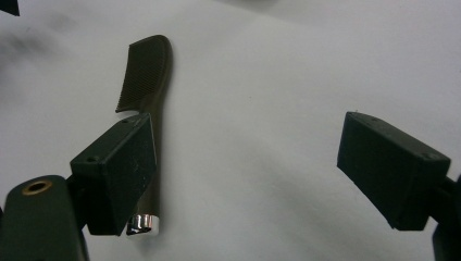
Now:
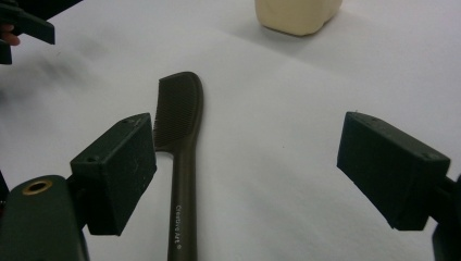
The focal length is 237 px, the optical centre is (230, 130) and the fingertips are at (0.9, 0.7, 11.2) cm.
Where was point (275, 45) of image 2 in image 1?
[246, 3]
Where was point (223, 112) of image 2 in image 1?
[191, 70]
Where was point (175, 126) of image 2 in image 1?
[142, 86]
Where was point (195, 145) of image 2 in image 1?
[162, 101]
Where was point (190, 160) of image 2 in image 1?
[155, 114]
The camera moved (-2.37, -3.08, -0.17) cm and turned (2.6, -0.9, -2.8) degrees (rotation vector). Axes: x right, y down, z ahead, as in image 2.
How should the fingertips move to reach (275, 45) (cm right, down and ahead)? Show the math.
Match in image 1: (246, 3)
Lens distortion: small
Corrected for the turn = (246, 3) rotated by (-2.6, 0.9, 2.8) degrees = (255, 17)
Disparity in y = 17 - 45 = -28 px
Pixels from centre = 17 - 130 = -113 px
Depth = (focal length · move down - pixels from centre · move ahead) / disparity = (237 · (-3.08) - (-113) · (-0.17)) / (-28) = (-729.96 - 19.21) / (-28) = -749.17 / (-28) = 26.8 cm
Right of the camera = (x - centre x) · depth / focal length = (275 - 230) · 26.8 / 237 = 5.1 cm
Down from the camera = (y - centre y) · depth / focal length = (45 - 130) · 26.8 / 237 = -9.6 cm
Offset = (right, down, depth) - fingertips = (5.1, -9.6, 26.8) - (0.9, 0.7, 11.2) = (4.2, -10.3, 15.6) cm
Between the fingers? no
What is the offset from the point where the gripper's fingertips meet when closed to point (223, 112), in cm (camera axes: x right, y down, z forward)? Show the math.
Match in image 1: (191, 70)
Lens distortion: small
Corrected for the turn = (191, 70) rotated by (-2.6, 0.9, 2.8) degrees = (198, 80)
Disparity in y = 80 - 112 = -32 px
Pixels from centre = 80 - 130 = -50 px
Depth = (focal length · move down - pixels from centre · move ahead) / disparity = (237 · (-3.08) - (-50) · (-0.17)) / (-32) = (-729.96 - 8.5) / (-32) = -738.46 / (-32) = 23.1 cm
Right of the camera = (x - centre x) · depth / focal length = (223 - 230) · 23.1 / 237 = -0.7 cm
Down from the camera = (y - centre y) · depth / focal length = (112 - 130) · 23.1 / 237 = -1.8 cm
Offset = (right, down, depth) - fingertips = (-0.7, -1.8, 23.1) - (0.9, 0.7, 11.2) = (-1.6, -2.5, 11.9) cm
Between the fingers? no
